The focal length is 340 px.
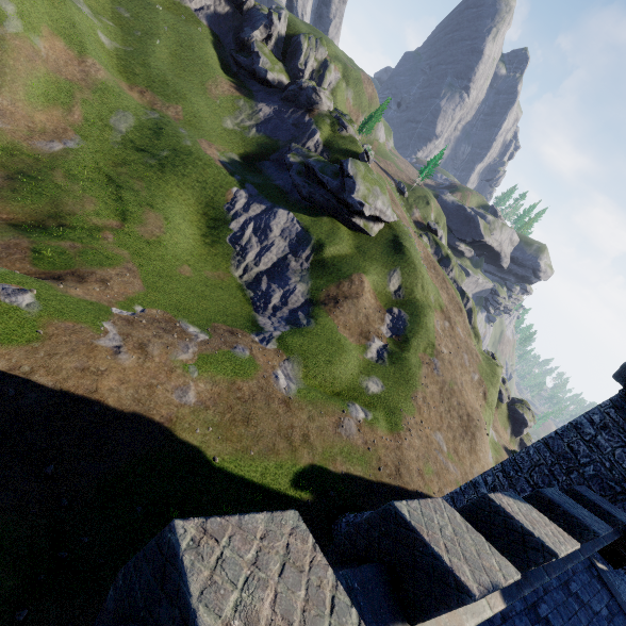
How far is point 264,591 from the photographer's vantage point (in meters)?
2.52

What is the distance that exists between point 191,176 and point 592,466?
4459 centimetres

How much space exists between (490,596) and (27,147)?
4468 centimetres

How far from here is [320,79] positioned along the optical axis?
216 feet

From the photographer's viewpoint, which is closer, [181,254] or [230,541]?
[230,541]

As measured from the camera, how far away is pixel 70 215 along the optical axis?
30177 mm

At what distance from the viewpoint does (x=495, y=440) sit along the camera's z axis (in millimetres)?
46988

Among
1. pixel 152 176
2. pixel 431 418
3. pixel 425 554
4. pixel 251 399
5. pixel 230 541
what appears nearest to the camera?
pixel 230 541

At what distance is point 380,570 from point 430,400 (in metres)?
33.0

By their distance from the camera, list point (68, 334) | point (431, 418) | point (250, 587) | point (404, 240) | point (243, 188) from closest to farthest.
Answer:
point (250, 587)
point (68, 334)
point (431, 418)
point (243, 188)
point (404, 240)

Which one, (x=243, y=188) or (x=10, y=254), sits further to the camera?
(x=243, y=188)

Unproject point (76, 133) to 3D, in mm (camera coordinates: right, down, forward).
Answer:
(-24979, -18886, 36631)

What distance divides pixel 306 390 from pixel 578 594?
19.1 metres

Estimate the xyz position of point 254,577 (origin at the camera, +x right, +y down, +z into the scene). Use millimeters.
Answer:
(-446, 2056, 2591)

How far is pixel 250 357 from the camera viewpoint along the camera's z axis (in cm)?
2627

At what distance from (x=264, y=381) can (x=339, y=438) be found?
263 inches

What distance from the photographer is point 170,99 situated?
48.3 meters

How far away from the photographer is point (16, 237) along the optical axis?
25680mm

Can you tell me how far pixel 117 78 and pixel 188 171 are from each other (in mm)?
16552

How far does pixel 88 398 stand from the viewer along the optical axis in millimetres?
16179

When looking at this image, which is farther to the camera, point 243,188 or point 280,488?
point 243,188

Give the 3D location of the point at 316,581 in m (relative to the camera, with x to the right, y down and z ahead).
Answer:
(0.04, 2.27, 2.81)

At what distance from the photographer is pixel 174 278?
1264 inches
